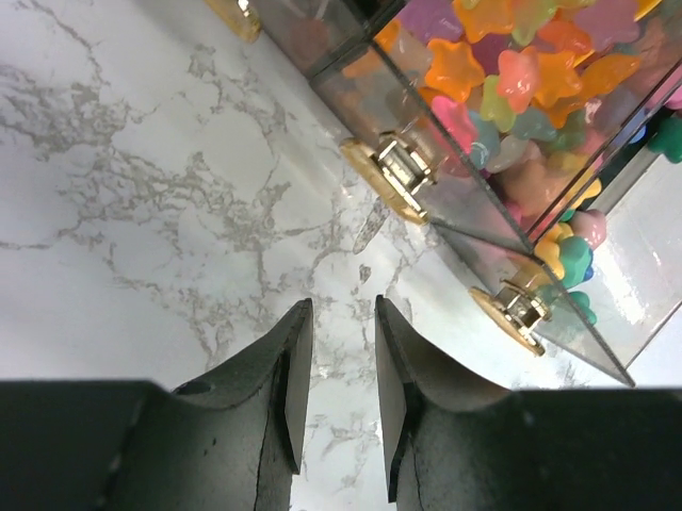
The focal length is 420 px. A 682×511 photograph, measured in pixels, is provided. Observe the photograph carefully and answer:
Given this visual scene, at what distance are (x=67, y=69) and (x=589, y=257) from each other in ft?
0.714

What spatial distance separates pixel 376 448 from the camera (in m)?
0.212

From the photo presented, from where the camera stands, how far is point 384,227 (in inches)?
7.28

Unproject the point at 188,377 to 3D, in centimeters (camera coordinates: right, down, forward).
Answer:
(-6.6, 5.0, 17.3)

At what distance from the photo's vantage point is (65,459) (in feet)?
0.100

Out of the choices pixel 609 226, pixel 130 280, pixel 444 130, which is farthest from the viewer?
pixel 609 226

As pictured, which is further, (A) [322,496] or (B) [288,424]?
(A) [322,496]

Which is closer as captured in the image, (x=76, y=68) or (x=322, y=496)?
(x=76, y=68)

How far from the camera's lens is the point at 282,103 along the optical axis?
16.0 centimetres

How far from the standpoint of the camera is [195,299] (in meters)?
0.167

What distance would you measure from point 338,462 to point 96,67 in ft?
0.643

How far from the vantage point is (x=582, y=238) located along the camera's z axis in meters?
0.188

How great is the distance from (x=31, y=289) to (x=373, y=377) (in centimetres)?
14.4

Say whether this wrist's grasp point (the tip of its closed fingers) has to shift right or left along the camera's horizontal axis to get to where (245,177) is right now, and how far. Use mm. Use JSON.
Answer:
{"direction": "left", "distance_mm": 38}

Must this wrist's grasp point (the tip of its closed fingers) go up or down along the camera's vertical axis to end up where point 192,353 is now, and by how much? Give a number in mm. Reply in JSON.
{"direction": "down", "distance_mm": 21}

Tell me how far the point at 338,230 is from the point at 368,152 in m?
0.049

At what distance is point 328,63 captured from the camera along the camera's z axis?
0.435 feet

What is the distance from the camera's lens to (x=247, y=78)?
15.4cm

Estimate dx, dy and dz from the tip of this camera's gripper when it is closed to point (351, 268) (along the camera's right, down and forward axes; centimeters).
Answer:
(0.3, -1.3, 3.5)

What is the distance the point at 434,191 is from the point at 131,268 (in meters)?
0.117

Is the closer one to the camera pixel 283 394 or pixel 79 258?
pixel 283 394

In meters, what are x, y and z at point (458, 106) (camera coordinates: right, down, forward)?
(0.041, -0.055, 0.151)

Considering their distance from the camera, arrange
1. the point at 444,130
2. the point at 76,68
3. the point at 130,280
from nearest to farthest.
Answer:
the point at 444,130 → the point at 76,68 → the point at 130,280

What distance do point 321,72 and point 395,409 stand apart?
0.113 meters

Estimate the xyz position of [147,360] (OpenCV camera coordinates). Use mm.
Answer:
(-80, 41, 166)

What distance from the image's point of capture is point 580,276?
0.187 m

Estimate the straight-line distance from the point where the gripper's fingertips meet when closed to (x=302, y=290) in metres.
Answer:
0.036
